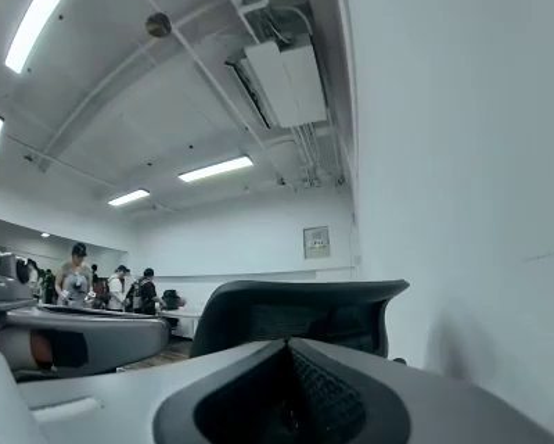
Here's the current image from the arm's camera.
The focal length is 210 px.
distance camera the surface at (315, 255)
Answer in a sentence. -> Measured from the camera, the surface at (315, 255) is 3.55 meters away.
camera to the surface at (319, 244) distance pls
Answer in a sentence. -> The z-distance from the camera to the surface at (319, 244) is 3.56 meters.
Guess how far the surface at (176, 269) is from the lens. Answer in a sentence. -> In this image, the depth of the surface at (176, 269) is roughly 4.46 meters.
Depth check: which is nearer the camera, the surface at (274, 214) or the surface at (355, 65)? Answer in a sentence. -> Comparing how far the surface at (274, 214) and the surface at (355, 65) are from the camera, the nearer is the surface at (355, 65).
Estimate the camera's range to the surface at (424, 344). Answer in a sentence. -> In this image, the depth of the surface at (424, 344) is roughly 0.40 meters.
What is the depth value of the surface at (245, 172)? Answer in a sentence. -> The depth of the surface at (245, 172) is 3.64 meters.
